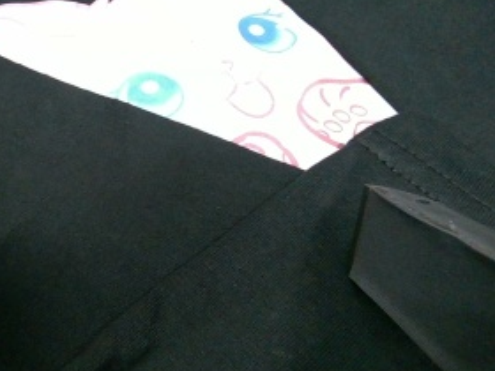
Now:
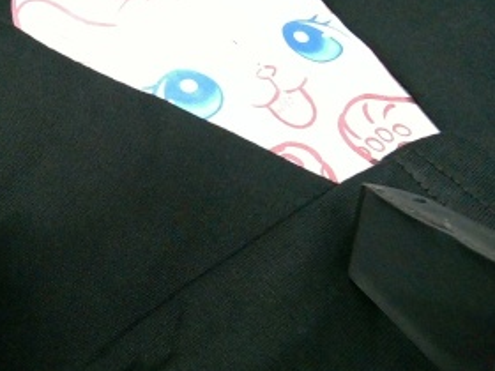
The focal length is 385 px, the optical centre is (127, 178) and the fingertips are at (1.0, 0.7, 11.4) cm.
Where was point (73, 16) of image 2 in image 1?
[36, 31]
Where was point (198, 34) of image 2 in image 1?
[158, 37]
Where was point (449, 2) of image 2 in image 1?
out of view
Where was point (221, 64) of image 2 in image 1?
[181, 63]
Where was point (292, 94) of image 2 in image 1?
[250, 85]
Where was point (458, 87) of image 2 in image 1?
[409, 64]
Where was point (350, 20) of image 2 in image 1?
[303, 9]
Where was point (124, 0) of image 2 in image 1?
[84, 11]
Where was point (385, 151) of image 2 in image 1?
[344, 132]
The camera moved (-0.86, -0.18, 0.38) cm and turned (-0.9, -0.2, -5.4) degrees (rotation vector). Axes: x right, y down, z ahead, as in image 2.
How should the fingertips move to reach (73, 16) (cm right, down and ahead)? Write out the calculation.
Same point in image 1: (36, 31)
Lens distortion: small
Without the rotation = (36, 31) rotated by (0.9, 0.2, 5.4) degrees = (51, 16)
Parallax in x = 51 - 73 = -22 px
Pixels from centre = 51 - 127 = -76 px
Depth = (focal length · move right - pixels from centre · move ahead) / parallax = (385 · (-0.86) - (-76) · 0.38) / (-22) = (-331.1 - (-28.88)) / (-22) = -302.22 / (-22) = 13.7 cm
Right of the camera = (x - centre x) · depth / focal length = (73 - 127) · 13.7 / 385 = -1.9 cm
Down from the camera = (y - centre y) · depth / focal length = (16 - 178) · 13.7 / 385 = -5.8 cm
From the fingertips = (right, down, depth) - fingertips = (-1.9, -5.8, 13.7) - (1.0, 0.7, 11.4) = (-2.9, -6.5, 2.3) cm
Between the fingers? no
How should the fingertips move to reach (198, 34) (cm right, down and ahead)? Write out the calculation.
Same point in image 1: (158, 37)
Lens distortion: small
Without the rotation = (158, 37) rotated by (0.9, 0.2, 5.4) degrees = (173, 34)
Parallax in x = 173 - 198 = -25 px
Pixels from centre = 173 - 127 = 46 px
Depth = (focal length · move right - pixels from centre · move ahead) / parallax = (385 · (-0.86) - 46 · 0.38) / (-25) = (-331.1 - 17.48) / (-25) = -348.58 / (-25) = 13.9 cm
Right of the camera = (x - centre x) · depth / focal length = (198 - 127) · 13.9 / 385 = 2.6 cm
Down from the camera = (y - centre y) · depth / focal length = (34 - 178) · 13.9 / 385 = -5.2 cm
From the fingertips = (right, down, depth) - fingertips = (2.6, -5.2, 13.9) - (1.0, 0.7, 11.4) = (1.6, -5.9, 2.5) cm
Between the fingers? no
